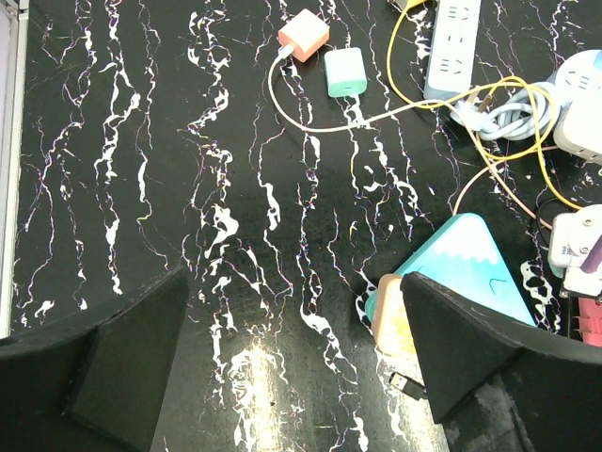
How far is the strip located at (455, 42) displaced sideways from the gripper fingers? Answer in millimetres. Tell me briefly. Close to 166 mm to the right.
How far is the strip located at (455, 42) beyond where the jaws currently end, along the gripper axis? Answer in millimetres. Tell me briefly. That'd be 329 mm.
